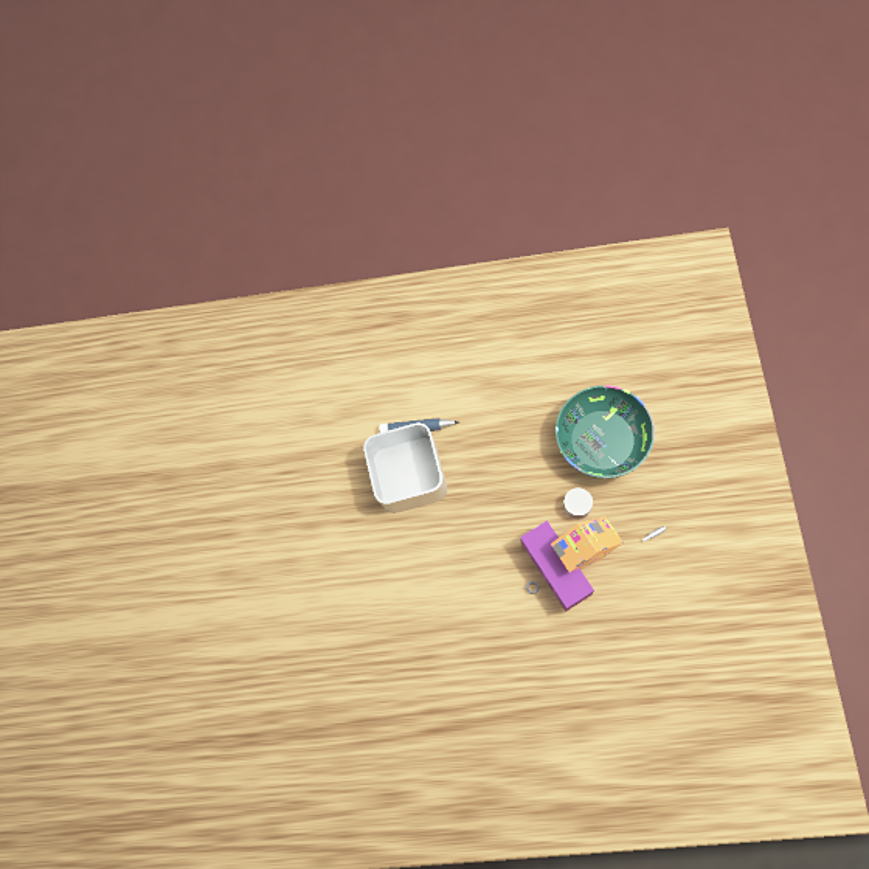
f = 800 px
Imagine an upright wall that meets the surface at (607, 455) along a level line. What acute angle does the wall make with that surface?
~90 degrees.
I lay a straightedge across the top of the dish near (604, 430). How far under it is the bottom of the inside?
~4cm.
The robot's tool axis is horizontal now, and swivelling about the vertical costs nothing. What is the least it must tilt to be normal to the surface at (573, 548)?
~58 degrees.
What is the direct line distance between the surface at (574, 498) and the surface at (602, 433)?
~11cm.
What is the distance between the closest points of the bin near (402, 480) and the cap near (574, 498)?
~16cm.
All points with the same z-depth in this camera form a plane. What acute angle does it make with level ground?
~20 degrees.
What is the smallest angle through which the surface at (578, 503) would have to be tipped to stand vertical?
~89 degrees.
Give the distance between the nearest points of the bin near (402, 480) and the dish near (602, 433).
~16cm.
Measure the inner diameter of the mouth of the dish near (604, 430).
~13cm.
